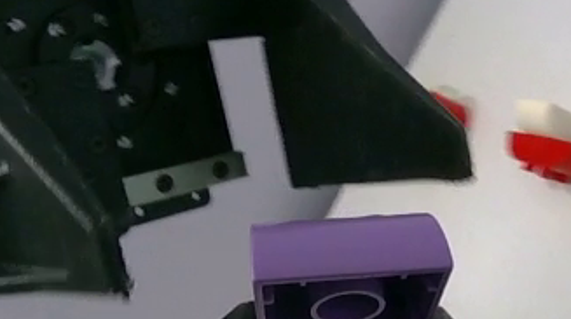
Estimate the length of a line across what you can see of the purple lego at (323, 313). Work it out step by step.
Real size ≈ 3.1 cm
Endpoints: (259, 318), (435, 306)
Apparent size = √((435 − 259)² + (318 − 306)²) = 176 px
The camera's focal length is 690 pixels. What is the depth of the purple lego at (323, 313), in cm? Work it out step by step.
Depth = focal length × real size ÷ apparent size = 690 × 3.1 ÷ 176 = 12.2 cm
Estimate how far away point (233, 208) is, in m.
0.753
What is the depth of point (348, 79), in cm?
19.0
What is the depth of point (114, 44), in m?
0.201
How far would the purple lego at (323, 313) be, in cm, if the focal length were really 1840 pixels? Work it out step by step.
Depth = focal length × real size ÷ apparent size = 1840 × 3.1 ÷ 176 = 32.4 cm
